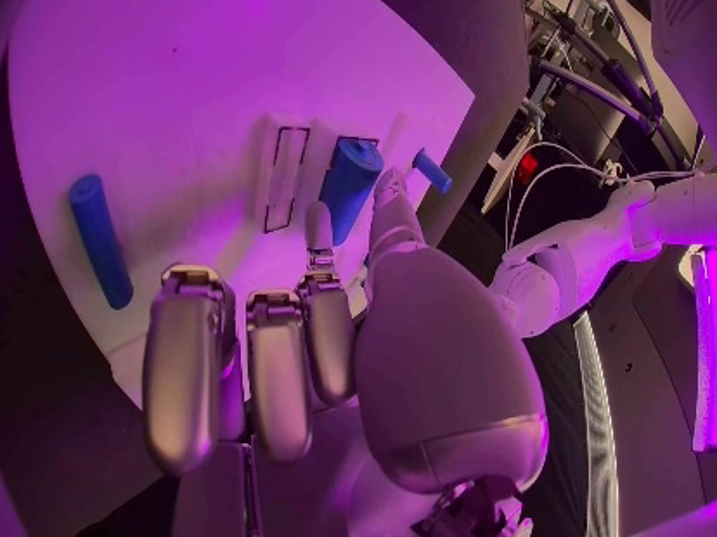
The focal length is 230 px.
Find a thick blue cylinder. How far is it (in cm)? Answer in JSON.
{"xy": [357, 165], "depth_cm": 12.7}
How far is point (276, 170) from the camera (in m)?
0.112
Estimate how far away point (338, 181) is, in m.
0.134
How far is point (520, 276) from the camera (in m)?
0.277
